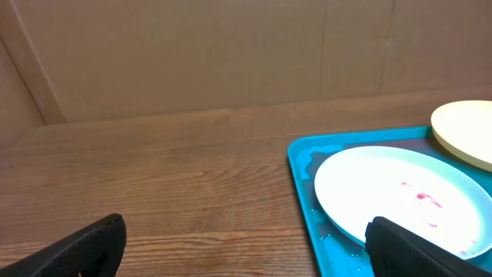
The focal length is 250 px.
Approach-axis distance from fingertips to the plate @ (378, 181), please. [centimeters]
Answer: Still 20.5 cm.
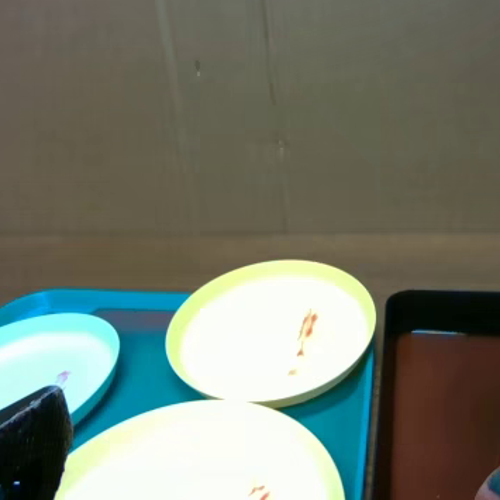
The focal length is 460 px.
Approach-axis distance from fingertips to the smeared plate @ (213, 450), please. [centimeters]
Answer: Still 14.7 cm.
